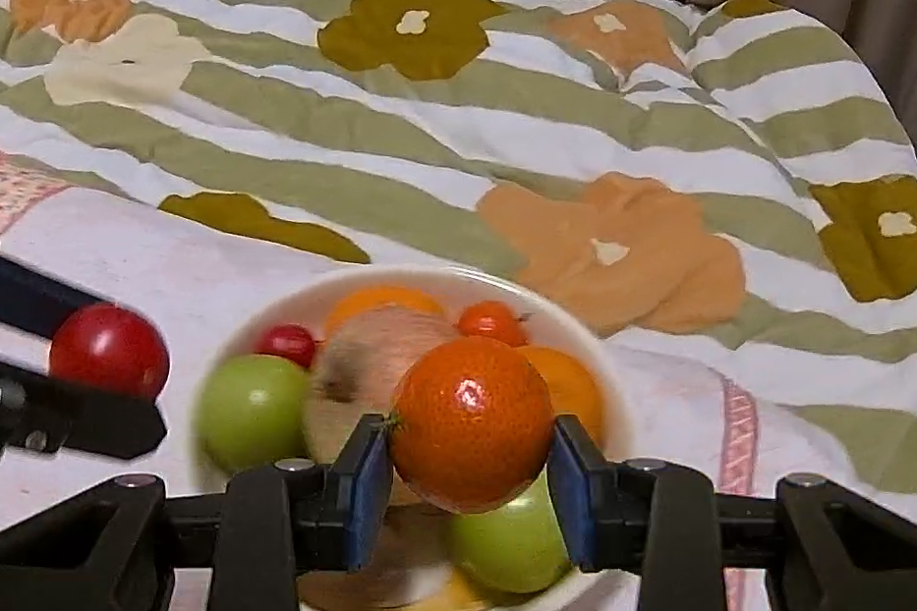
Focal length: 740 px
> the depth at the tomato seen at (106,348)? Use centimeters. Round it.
about 16 centimeters
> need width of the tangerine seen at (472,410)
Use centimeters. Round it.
about 3 centimeters
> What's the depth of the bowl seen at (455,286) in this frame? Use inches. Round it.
about 15 inches
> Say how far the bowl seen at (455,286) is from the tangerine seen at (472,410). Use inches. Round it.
about 9 inches
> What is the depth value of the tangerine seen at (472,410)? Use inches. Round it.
about 5 inches
